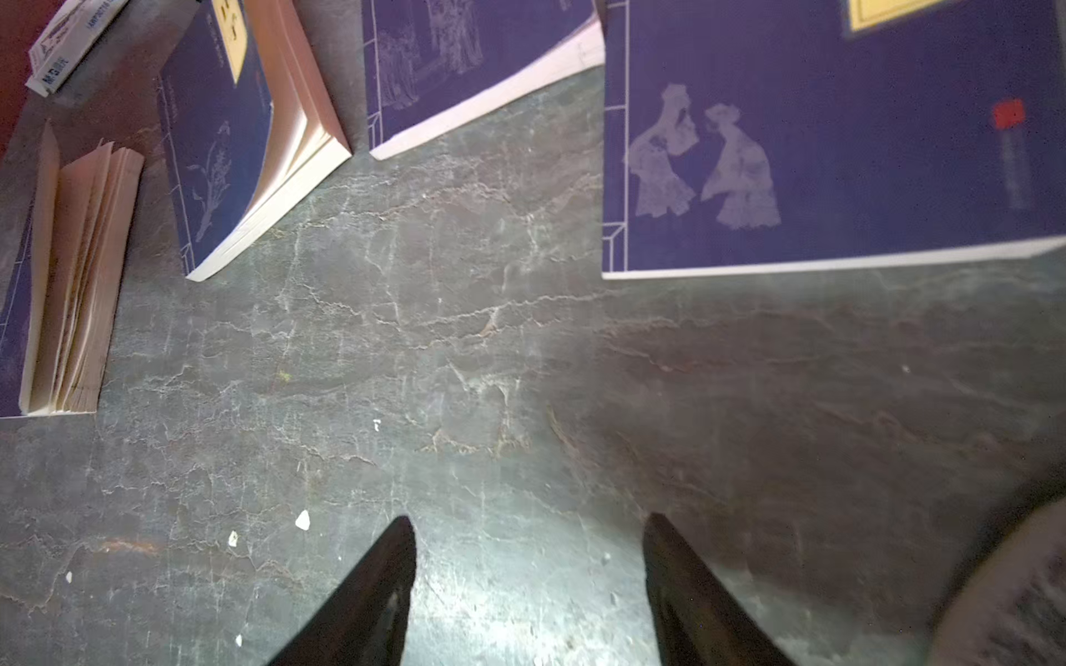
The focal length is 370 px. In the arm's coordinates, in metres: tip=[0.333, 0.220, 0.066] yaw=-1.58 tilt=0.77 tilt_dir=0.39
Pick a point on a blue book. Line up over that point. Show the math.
Blue book: at (453, 56)
Where the gripper would land: (578, 502)
Offset right in the picture ≈ -0.058 m
Offset up in the picture ≈ 0.198 m
Picture right, in the arm's axes = (cos(yaw), sin(yaw)) = (cos(-1.58), sin(-1.58)) = (-0.009, -1.000)
Picture up, in the arm's axes = (-sin(yaw), cos(yaw)) = (1.000, -0.009)
Move = offset right × picture right + offset up × picture up = -0.058 × (-0.009, -1.000) + 0.198 × (1.000, -0.009) = (0.199, 0.056) m
Goal = tip + move = (0.333, 0.220) + (0.199, 0.056) = (0.532, 0.276) m
Length of the move = √(0.199² + 0.056²) = 0.207 m
Already lined up (within 0.02 m)? 0.207 ≥ 0.02, so no
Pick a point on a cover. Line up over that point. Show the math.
Cover: at (212, 95)
Where the gripper would land: (578, 502)
Offset right in the picture ≈ -0.239 m
Offset up in the picture ≈ 0.225 m
Picture right, in the arm's axes = (cos(yaw), sin(yaw)) = (cos(-1.58), sin(-1.58)) = (-0.009, -1.000)
Picture up, in the arm's axes = (-sin(yaw), cos(yaw)) = (1.000, -0.009)
Move = offset right × picture right + offset up × picture up = -0.239 × (-0.009, -1.000) + 0.225 × (1.000, -0.009) = (0.227, 0.237) m
Goal = tip + move = (0.333, 0.220) + (0.227, 0.237) = (0.560, 0.457) m
Length of the move = √(0.227² + 0.237²) = 0.328 m
Already lined up (within 0.02 m)? 0.328 ≥ 0.02, so no
